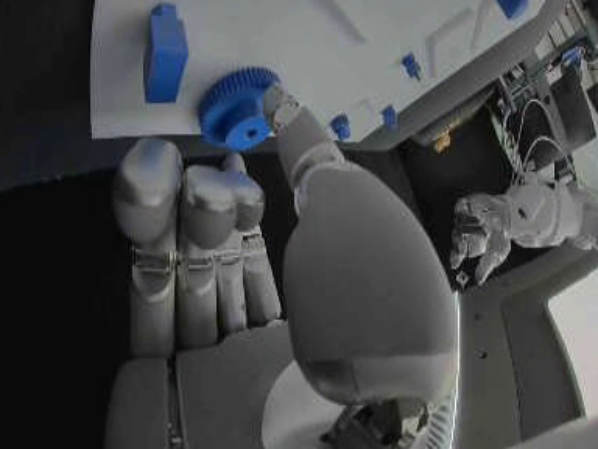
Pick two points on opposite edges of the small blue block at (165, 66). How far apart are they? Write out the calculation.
Physical size ≈ 3.1 cm
Opposite edges: (165, 3), (165, 103)
Size in pixels = 103 − 3 = 100 px
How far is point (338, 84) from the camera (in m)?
0.169
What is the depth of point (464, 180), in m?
2.074
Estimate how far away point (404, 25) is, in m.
0.115
